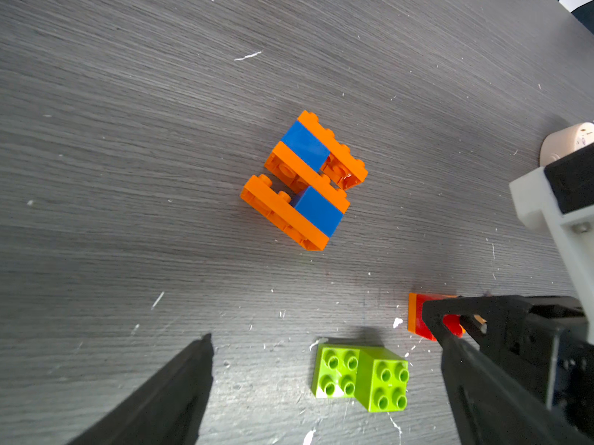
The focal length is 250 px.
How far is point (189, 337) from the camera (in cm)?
15.6
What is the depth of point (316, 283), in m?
0.195
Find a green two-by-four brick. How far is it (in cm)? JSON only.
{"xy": [365, 373], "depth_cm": 18.0}
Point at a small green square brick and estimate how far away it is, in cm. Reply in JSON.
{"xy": [338, 359], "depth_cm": 18.0}
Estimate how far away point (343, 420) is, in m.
0.191
